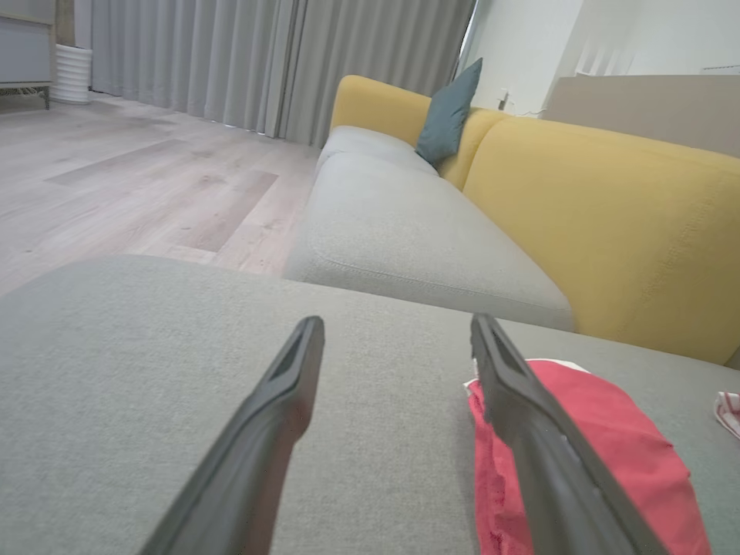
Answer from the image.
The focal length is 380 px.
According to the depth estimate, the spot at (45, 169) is 1.53m from the camera.
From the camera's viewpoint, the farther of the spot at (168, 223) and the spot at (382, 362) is the spot at (168, 223).
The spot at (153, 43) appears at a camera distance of 3.17m.
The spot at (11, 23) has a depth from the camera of 1.95m.
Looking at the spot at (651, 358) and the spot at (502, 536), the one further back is the spot at (651, 358).
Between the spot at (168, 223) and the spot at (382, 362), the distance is 1.29m.
